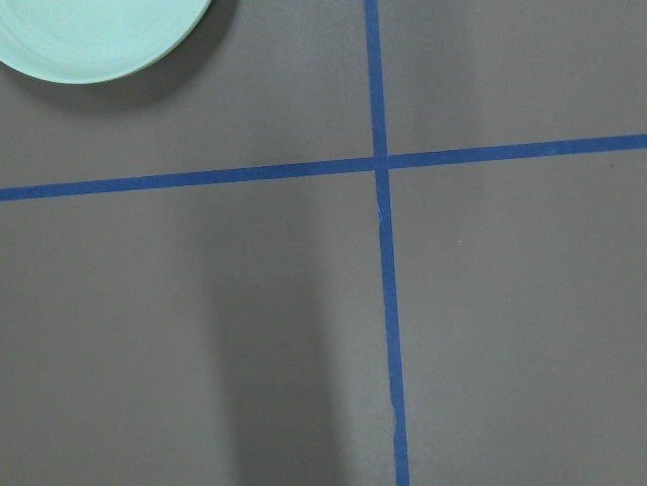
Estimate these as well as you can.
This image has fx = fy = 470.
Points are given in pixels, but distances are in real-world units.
The distance of pixel (379, 204) from pixel (182, 135) is about 6 inches.
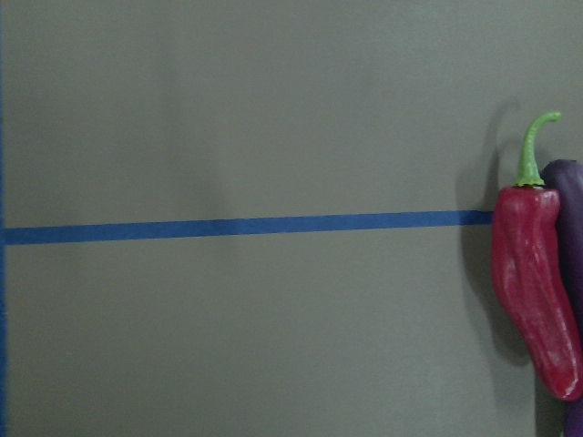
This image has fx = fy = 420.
The distance of pixel (251, 60) from pixel (3, 215) is about 7 inches.
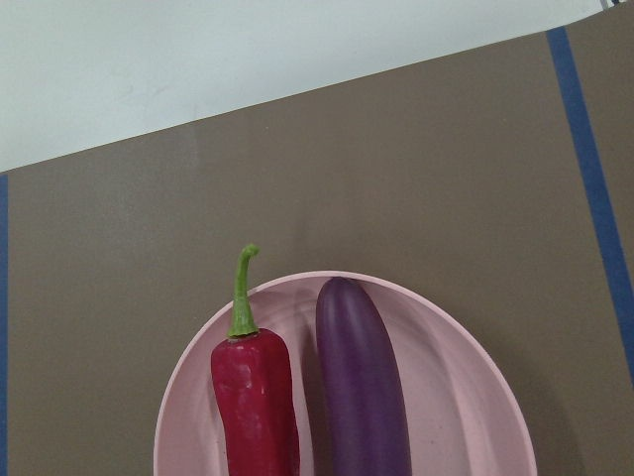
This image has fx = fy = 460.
The distance of pixel (250, 353) from pixel (2, 88) is about 19 inches.
